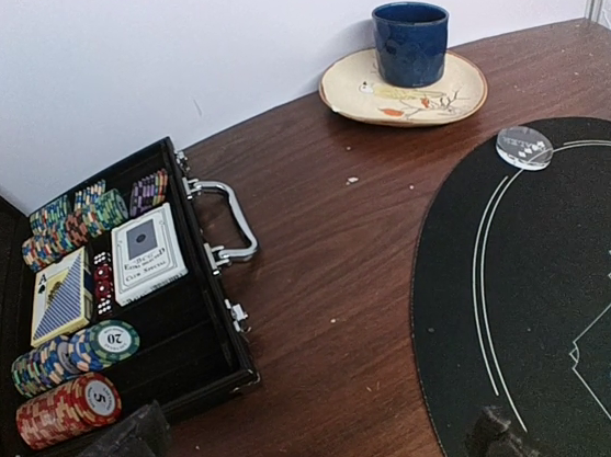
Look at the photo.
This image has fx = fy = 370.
Tell me the sideways distance I'd have to cover to line up with the case @ (191, 363).
[a] 9.0 centimeters left [b] 9.0 centimeters right
[a] 9.0 centimeters left

Which horizontal and vertical shift centers the end effector on the blue mug @ (410, 31)?
[a] 9.8 centimeters right, then 15.1 centimeters up [b] 9.8 centimeters left, then 15.1 centimeters up [c] 9.8 centimeters right, then 15.1 centimeters down [d] 9.8 centimeters left, then 15.1 centimeters down
[a] 9.8 centimeters right, then 15.1 centimeters up

What is the distance between the camera and the blue mug @ (410, 31)?
[a] 34.1 centimeters [b] 22.1 centimeters
[a] 34.1 centimeters

